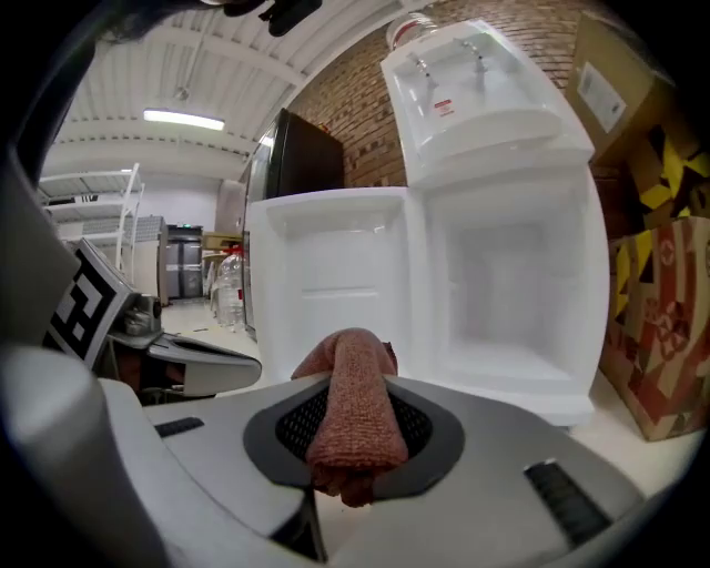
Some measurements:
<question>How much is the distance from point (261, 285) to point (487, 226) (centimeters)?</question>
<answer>48.6</answer>
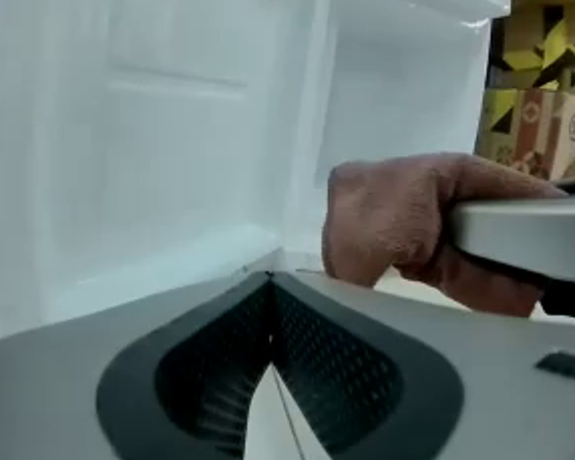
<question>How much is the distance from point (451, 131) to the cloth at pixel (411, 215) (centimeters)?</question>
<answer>38.5</answer>
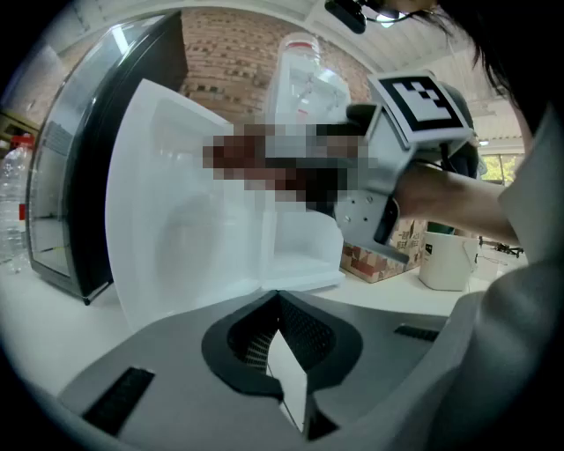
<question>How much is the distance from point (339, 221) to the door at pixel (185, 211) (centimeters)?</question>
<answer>21.9</answer>
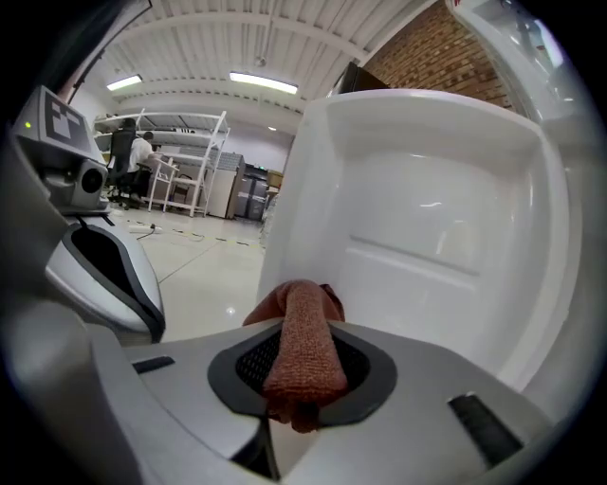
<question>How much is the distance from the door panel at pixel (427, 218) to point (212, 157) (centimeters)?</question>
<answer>317.6</answer>
